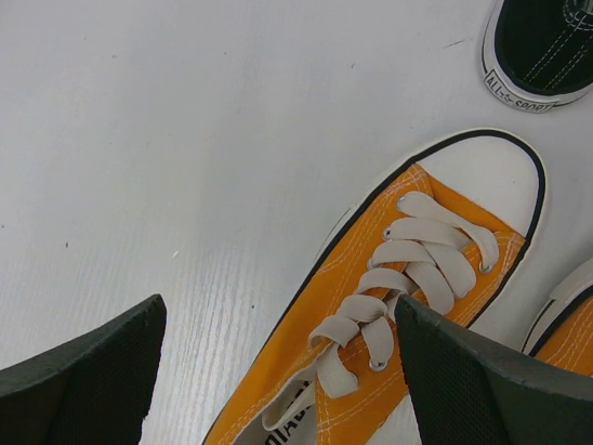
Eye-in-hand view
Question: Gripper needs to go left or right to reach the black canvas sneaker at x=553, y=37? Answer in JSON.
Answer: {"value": "right"}

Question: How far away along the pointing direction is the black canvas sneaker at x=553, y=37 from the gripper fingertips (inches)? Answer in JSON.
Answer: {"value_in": 4.2}

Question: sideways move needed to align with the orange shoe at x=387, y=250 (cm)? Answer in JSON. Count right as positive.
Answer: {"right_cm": 5.1}

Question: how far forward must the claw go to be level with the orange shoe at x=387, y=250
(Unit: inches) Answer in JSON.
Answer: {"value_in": 1.8}

